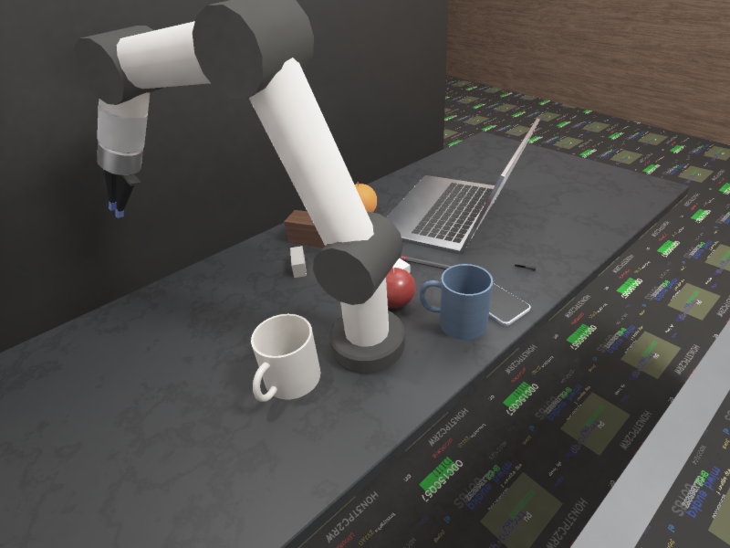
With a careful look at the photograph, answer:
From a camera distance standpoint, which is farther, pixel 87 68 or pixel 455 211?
pixel 455 211

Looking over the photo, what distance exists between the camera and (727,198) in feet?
7.05

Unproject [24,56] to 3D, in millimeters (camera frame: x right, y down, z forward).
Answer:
(-597, -381, 766)

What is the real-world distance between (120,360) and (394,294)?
1.577 feet

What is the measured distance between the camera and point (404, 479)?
3.811ft

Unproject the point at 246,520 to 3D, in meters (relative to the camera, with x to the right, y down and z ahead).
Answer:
(-0.141, 0.293, 0.520)

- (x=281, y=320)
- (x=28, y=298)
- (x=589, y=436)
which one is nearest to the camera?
(x=281, y=320)

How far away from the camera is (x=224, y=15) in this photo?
43.8 cm

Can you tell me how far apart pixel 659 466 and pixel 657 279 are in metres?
1.78

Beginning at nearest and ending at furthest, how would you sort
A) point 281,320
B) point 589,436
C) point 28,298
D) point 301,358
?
1. point 301,358
2. point 281,320
3. point 28,298
4. point 589,436

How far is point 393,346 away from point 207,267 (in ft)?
1.60

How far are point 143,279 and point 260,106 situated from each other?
0.75 meters

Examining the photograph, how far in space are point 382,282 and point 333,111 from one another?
2.575 ft

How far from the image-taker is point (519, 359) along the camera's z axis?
1.45 m

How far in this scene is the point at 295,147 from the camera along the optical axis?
51.6 cm

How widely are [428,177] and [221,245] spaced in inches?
23.25

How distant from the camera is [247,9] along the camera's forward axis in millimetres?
443

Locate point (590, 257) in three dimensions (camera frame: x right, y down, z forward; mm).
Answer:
(451, -34, 874)

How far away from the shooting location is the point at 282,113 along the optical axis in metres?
0.50

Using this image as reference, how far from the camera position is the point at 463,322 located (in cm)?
70.0

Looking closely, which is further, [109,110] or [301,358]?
[109,110]

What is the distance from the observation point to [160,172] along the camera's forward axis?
1.00 metres
